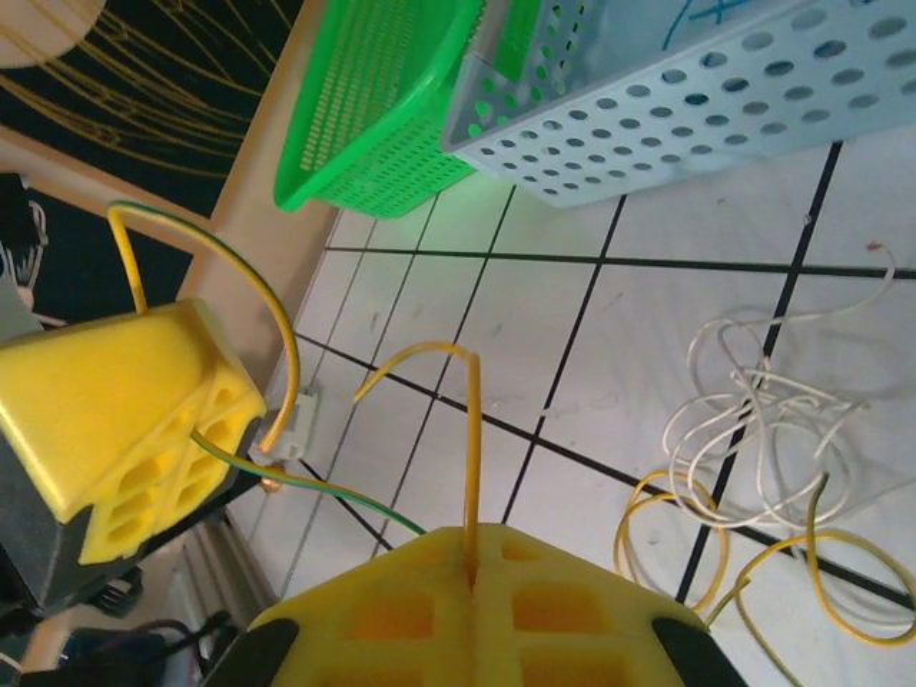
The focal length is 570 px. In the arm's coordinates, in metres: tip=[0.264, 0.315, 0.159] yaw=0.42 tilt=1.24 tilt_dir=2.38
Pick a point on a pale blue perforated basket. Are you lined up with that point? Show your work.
Pale blue perforated basket: pixel (634, 96)
Where the gripper would land if lowered vertically: (825, 635)
Error right in the image ≈ 0.024 m, ignoring height (the point only appears left of the landing spot because of the viewpoint)
Error up in the image ≈ 0.177 m
Image right, in the arm's axes = (cos(yaw), sin(yaw)) = (cos(0.42), sin(0.42)) = (0.913, 0.408)
Image up, in the arm's axes = (-sin(yaw), cos(yaw)) = (-0.408, 0.913)
Move = error right × image right + error up × image up = 0.024 × (0.913, 0.408) + 0.177 × (-0.408, 0.913) = (-0.050, 0.171) m
Goal = tip + move = (0.264, 0.315) + (-0.050, 0.171) = (0.214, 0.486) m
Length of the move = √((-0.050)² + 0.171²) = 0.178 m
Lined up (within 0.02 m)? 0.178 ≥ 0.02, so no
